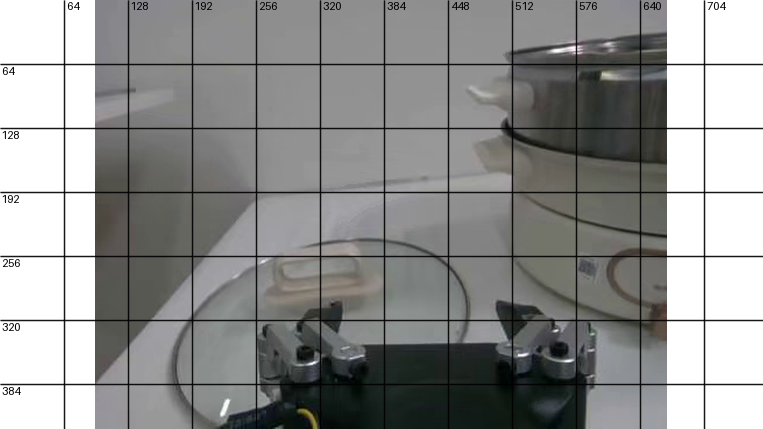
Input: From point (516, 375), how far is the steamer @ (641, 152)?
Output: Best guess: 196mm.
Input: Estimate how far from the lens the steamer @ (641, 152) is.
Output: It's about 251mm away.
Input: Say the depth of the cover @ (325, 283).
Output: Close to 371mm.
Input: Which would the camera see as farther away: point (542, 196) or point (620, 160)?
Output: Point (542, 196) is farther.
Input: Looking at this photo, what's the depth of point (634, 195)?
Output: It's 266mm away.
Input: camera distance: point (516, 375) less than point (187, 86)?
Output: yep
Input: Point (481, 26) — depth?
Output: The camera is 608mm from point (481, 26).
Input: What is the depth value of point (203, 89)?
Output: It's 666mm away.
